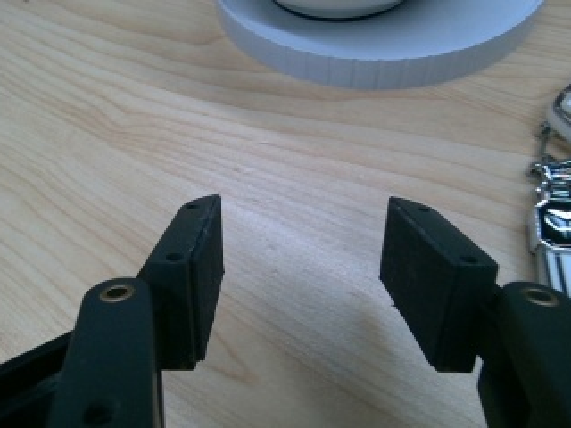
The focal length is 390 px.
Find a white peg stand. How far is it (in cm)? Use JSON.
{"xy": [418, 45], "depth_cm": 16.0}
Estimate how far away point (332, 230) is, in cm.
13.5
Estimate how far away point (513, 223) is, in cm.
13.0
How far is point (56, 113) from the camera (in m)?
0.18
